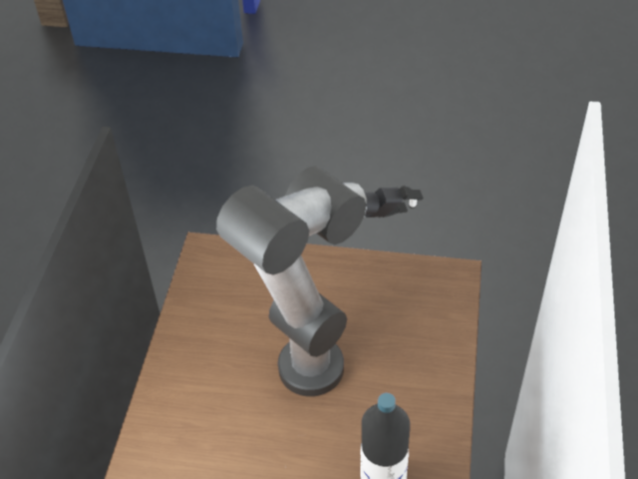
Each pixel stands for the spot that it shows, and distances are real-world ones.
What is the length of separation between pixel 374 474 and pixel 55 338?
0.70 metres

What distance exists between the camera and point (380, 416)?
5.287 feet

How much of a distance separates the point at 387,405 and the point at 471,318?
0.56m

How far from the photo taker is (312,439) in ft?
6.24

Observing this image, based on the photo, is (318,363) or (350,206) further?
(318,363)

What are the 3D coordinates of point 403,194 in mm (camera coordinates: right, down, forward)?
(170, -91, 1864)

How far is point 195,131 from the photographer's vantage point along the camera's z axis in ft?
12.87

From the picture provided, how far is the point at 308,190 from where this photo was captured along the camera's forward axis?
1.72 metres

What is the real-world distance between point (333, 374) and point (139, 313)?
678 millimetres

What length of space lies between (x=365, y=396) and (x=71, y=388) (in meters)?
0.63

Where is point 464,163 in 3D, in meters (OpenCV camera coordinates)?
(0.586, -0.308, 3.743)

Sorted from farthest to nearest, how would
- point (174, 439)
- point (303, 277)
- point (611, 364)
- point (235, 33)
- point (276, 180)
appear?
point (235, 33) → point (276, 180) → point (174, 439) → point (303, 277) → point (611, 364)

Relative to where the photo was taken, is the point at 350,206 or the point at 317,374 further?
the point at 317,374

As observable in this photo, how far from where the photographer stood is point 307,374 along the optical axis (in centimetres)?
195.8

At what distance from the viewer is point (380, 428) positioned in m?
1.62

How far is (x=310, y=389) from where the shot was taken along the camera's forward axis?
194.5 centimetres

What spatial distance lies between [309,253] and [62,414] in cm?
67.8

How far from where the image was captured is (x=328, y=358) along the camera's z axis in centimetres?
196.1

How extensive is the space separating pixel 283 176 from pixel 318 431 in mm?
1931

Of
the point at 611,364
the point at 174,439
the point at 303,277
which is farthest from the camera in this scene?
the point at 174,439

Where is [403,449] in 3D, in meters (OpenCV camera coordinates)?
(0.151, 0.377, 1.663)

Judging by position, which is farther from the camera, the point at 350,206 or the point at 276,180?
the point at 276,180

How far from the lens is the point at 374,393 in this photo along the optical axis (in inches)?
77.56
